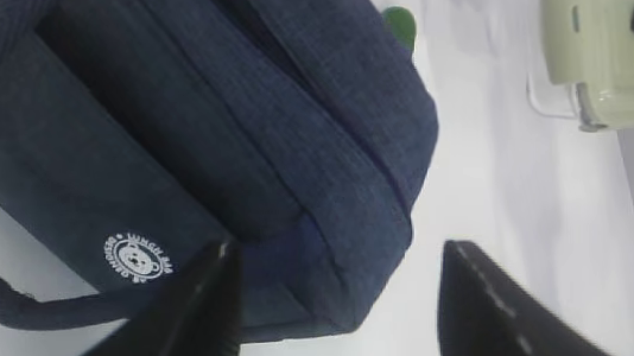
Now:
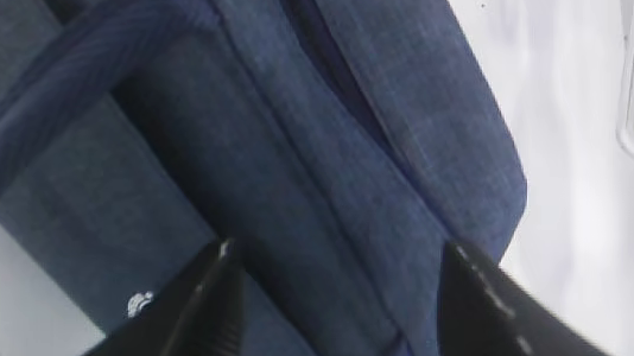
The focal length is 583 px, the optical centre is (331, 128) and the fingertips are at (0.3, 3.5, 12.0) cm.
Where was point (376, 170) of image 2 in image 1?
[280, 89]
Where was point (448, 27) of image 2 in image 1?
out of view
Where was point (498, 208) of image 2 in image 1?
[409, 125]
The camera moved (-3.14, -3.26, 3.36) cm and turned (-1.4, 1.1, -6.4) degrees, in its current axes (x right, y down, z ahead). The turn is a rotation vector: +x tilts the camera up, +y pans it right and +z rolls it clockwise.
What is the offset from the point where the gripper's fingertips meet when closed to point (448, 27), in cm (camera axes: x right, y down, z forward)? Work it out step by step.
In image 1: out of view, so can't triangulate
Depth ≈ 19.7 cm
Right of the camera = (x − centre x) × depth / focal length = (448 − 331) × 19.7 / 583 = 4.0 cm
Down from the camera = (y − centre y) × depth / focal length = (27 − 128) × 19.7 / 583 = -3.4 cm
Offset = (right, down, depth) − fingertips = (4.0, -3.4, 19.7) − (0.3, 3.5, 12.0) = (3.7, -6.9, 7.7) cm
Between the fingers? no
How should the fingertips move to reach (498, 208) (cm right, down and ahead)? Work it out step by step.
In image 1: (409, 125)
Lens distortion: small
Corrected for the turn = (409, 125) rotated by (1.4, -1.1, 6.4) degrees = (398, 119)
Parallax in x = 398 − 498 = -100 px
Pixels from centre = 398 − 331 = 67 px
Depth = (focal length × move right − pixels from centre × move ahead) / parallax = (583 × (-3.14) − 67 × 3.36) / (-100) = (-1830.62 − 225.12) / (-100) = -2055.74 / (-100) = 20.6 cm
Right of the camera = (x − centre x) × depth / focal length = (498 − 331) × 20.6 / 583 = 5.9 cm
Down from the camera = (y − centre y) × depth / focal length = (208 − 128) × 20.6 / 583 = 2.8 cm
Offset = (right, down, depth) − fingertips = (5.9, 2.8, 20.6) − (0.3, 3.5, 12.0) = (5.6, -0.7, 8.6) cm
Between the fingers? no
